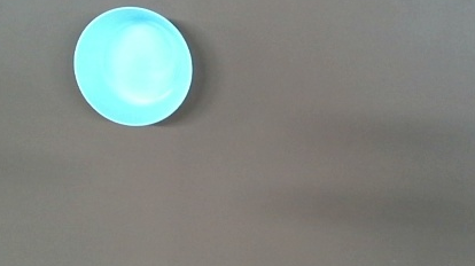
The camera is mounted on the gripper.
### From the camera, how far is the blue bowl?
486 mm

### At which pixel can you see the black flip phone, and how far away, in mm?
I can't tell, because I don't see any black flip phone.

